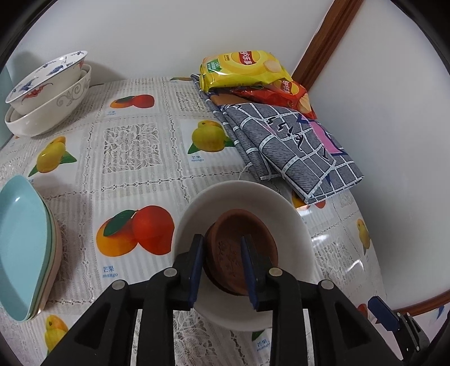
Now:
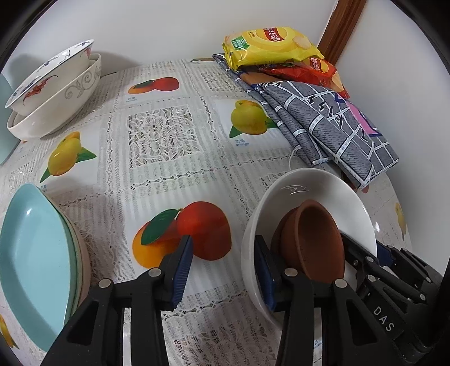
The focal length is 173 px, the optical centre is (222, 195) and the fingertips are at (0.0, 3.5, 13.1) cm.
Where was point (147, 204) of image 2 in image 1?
[111, 204]
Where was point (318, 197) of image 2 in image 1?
[250, 207]
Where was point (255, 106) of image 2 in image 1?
[216, 126]
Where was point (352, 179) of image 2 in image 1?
[298, 193]
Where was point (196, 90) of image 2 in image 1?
[168, 109]
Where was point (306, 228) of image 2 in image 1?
[233, 233]
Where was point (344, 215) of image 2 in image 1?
[280, 225]
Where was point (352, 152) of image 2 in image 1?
[298, 168]
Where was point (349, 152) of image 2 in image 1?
[295, 168]
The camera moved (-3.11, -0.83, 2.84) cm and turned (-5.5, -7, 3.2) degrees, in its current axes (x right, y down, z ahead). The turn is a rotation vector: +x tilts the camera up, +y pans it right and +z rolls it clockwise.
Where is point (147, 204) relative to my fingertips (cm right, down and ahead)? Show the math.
In image 1: (111, 204)
Lens distortion: too large to triangulate
Depth: about 14.3 cm
Right of the camera: about -6.6 cm
Down from the camera: about 0.8 cm
From the fingertips = (right, down, depth) - fingertips = (-6.6, 0.8, 14.3) - (0.0, 3.5, 13.1) = (-6.6, -2.7, 1.2) cm
If I closed now, would that point be between the fingertips? no
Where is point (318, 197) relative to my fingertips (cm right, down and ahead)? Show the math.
In image 1: (250, 207)
Lens distortion: too large to triangulate
Depth: about 12.9 cm
Right of the camera: about 8.0 cm
Down from the camera: about 0.1 cm
From the fingertips = (right, down, depth) - fingertips = (8.0, 0.1, 12.9) - (0.0, 3.5, 13.1) = (8.0, -3.4, -0.2) cm
If I closed now, would that point be between the fingertips? no
